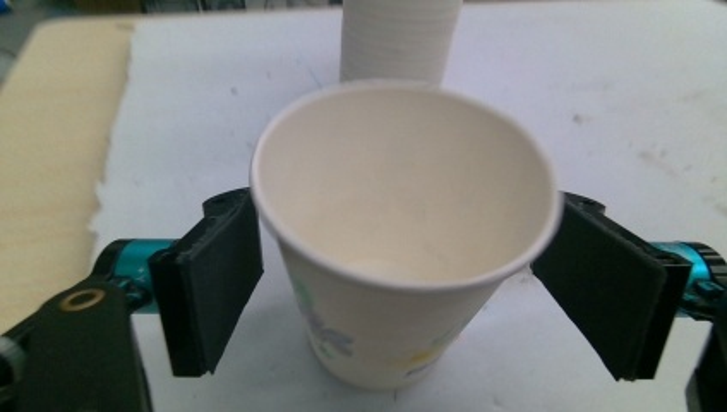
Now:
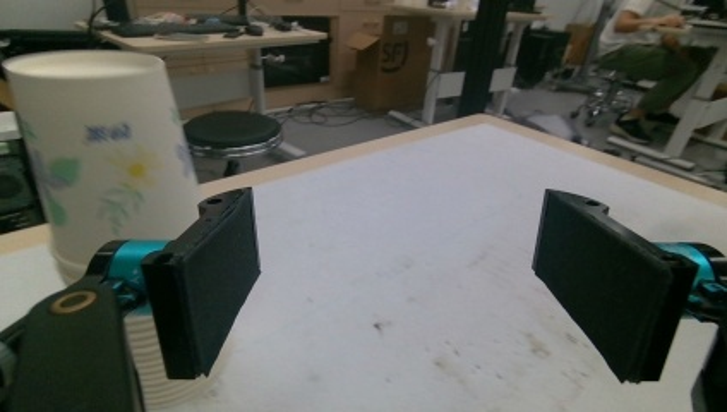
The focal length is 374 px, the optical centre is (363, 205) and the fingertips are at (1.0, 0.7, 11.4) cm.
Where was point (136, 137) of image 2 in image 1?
out of view
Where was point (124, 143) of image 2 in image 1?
out of view
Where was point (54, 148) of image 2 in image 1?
out of view
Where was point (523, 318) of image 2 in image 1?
out of view
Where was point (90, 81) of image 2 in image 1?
out of view
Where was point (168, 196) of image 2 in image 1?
out of view
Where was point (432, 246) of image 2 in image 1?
[634, 78]
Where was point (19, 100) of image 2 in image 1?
out of view
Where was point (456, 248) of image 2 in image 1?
[663, 84]
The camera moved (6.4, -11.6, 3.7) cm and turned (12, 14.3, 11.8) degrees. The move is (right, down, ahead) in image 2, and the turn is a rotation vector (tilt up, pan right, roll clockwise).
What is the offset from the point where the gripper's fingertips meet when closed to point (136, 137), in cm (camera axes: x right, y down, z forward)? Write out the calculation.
Same point in image 1: out of view, so can't triangulate
Depth by eye ≈ 14.8 cm
Right of the camera = (x − centre x) × depth ÷ focal length = (136 − 363) × 14.8 ÷ 374 = -9.0 cm
Down from the camera = (y − centre y) × depth ÷ focal length = (137 − 205) × 14.8 ÷ 374 = -2.7 cm
Offset = (right, down, depth) − fingertips = (-9.0, -2.7, 14.8) − (1.0, 0.7, 11.4) = (-10.0, -3.4, 3.4) cm
Between the fingers? no
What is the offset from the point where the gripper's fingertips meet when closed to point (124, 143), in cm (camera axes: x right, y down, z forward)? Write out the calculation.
Same point in image 1: out of view, so can't triangulate
Depth by eye ≈ 14.6 cm
Right of the camera ≈ -9.5 cm
Down from the camera ≈ -2.5 cm
Offset = (right, down, depth) − fingertips = (-9.5, -2.5, 14.6) − (1.0, 0.7, 11.4) = (-10.5, -3.2, 3.2) cm
Between the fingers? no
